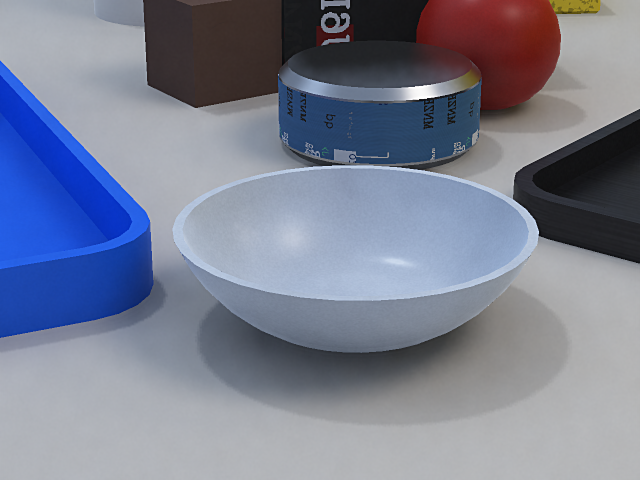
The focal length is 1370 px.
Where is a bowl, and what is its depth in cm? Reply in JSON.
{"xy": [355, 253], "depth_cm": 45.6}
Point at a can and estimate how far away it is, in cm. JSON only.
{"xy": [379, 104], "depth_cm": 53.6}
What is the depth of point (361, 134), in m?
0.542
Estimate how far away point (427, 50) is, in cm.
59.3
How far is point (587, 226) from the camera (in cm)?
47.3
